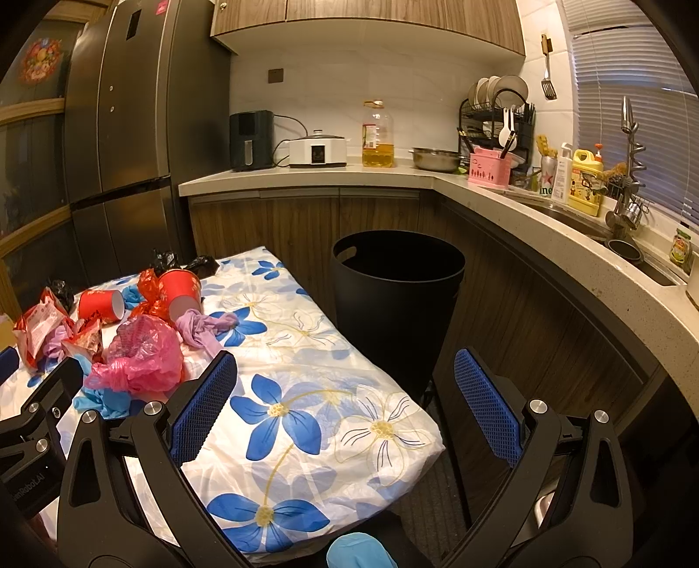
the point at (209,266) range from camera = 51cm
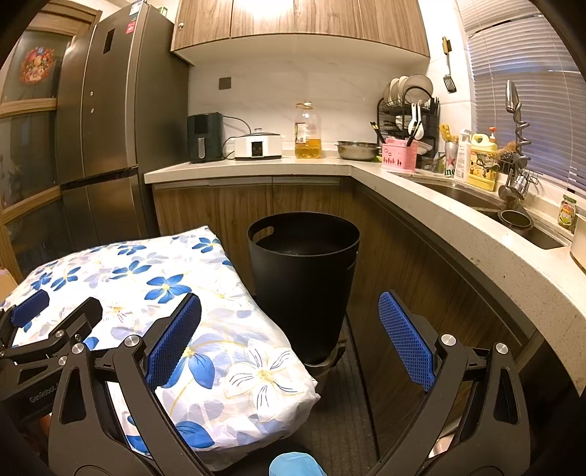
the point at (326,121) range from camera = 135cm
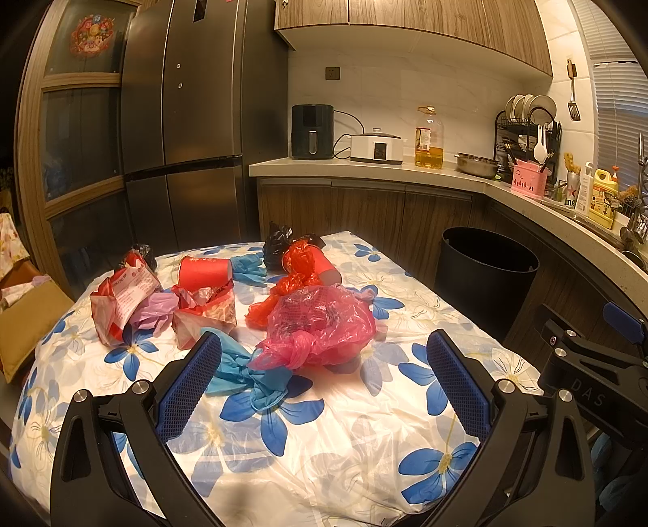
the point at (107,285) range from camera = 23cm
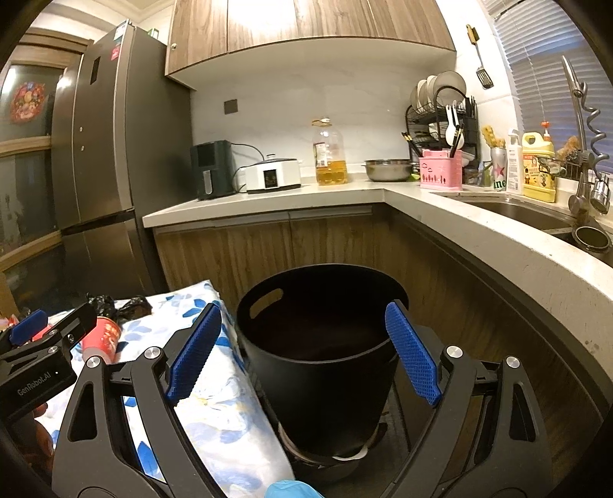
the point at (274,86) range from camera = 116cm
